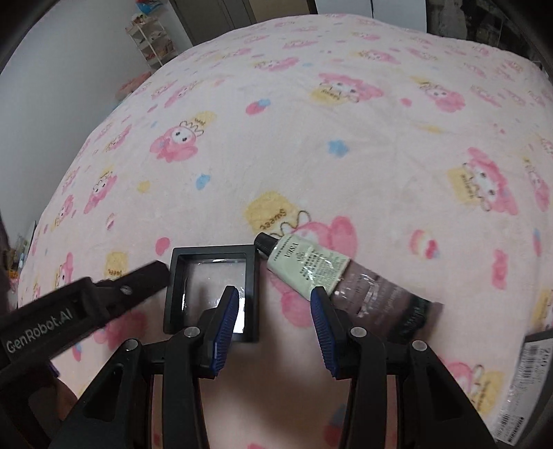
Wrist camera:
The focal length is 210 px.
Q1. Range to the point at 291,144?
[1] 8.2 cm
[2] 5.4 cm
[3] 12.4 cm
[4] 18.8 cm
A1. 4

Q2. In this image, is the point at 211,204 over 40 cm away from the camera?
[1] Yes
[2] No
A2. 2

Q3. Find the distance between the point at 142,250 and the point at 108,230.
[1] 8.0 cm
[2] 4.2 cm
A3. 1

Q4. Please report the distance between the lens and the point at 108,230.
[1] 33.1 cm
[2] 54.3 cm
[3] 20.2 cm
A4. 3

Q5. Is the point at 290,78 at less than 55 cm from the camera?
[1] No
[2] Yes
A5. 2

